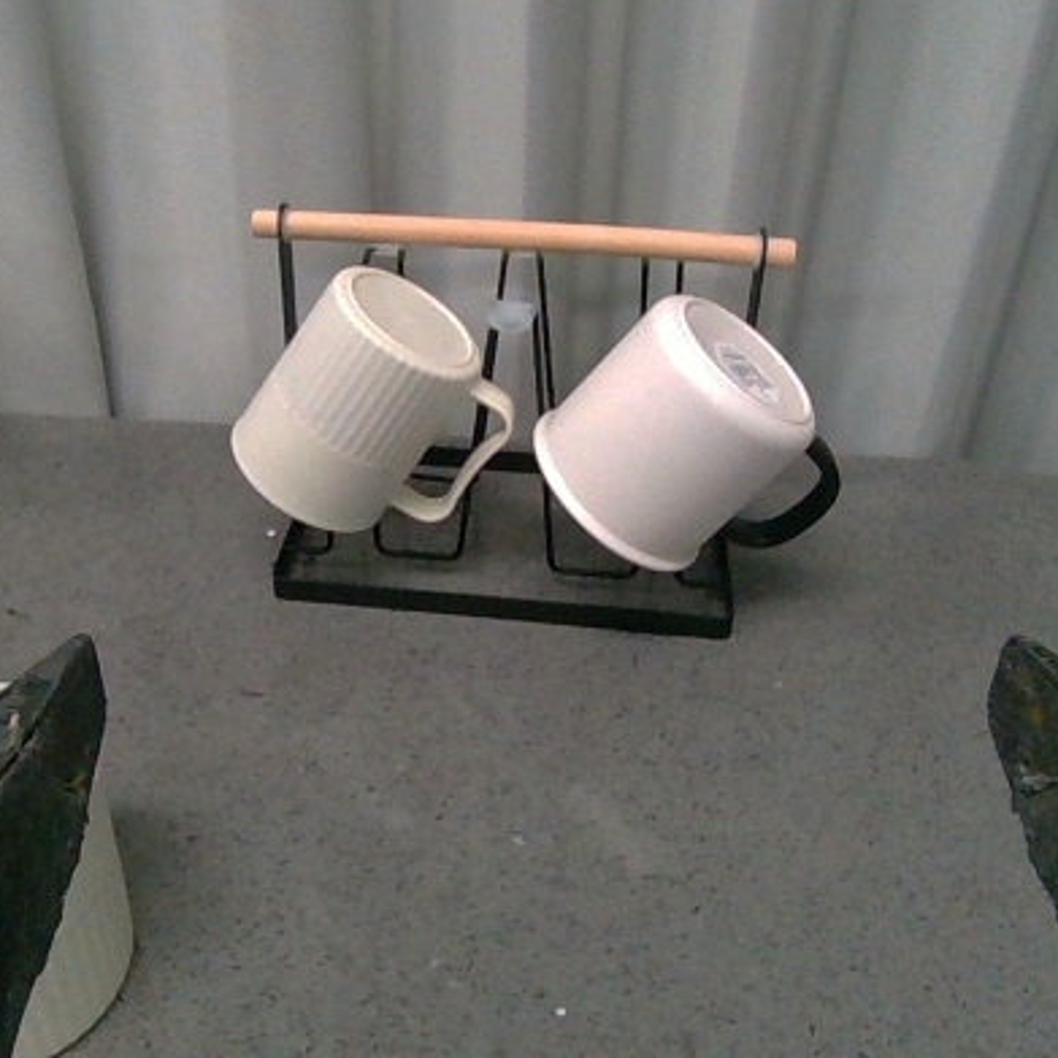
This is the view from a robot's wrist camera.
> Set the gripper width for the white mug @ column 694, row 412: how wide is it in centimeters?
10.9 centimetres.
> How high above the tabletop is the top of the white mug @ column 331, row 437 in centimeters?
16.2 centimetres.
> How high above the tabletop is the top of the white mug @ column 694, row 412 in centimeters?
16.2 centimetres.
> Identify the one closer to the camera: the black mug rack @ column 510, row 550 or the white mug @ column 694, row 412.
The white mug.
